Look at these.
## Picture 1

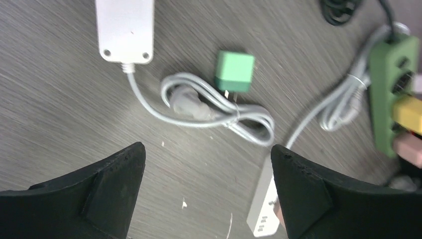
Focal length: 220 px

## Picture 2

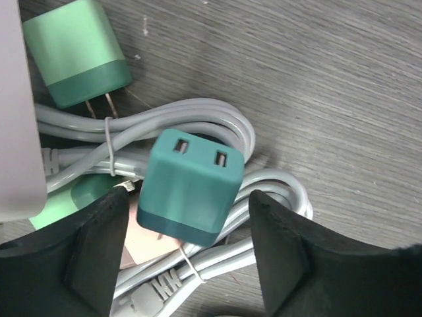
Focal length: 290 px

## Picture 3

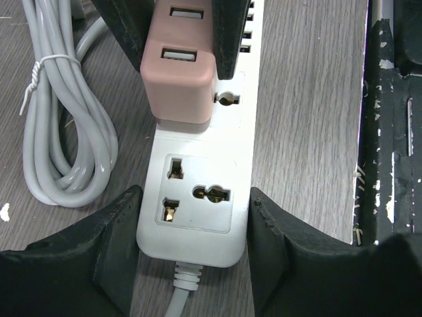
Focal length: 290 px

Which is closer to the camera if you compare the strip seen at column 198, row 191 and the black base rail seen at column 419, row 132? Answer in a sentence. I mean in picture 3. Depth-wise, of the strip seen at column 198, row 191 and the black base rail seen at column 419, row 132, the nearer is the strip.
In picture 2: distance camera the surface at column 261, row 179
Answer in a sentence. Relative to the camera, the surface at column 261, row 179 sits at a depth of 178 millimetres.
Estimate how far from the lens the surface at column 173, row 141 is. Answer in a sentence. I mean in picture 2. The distance between the lens and the surface at column 173, row 141 is 130 millimetres.
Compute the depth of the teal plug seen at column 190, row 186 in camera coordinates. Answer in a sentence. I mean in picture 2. The range from the camera to the teal plug seen at column 190, row 186 is 124 millimetres.
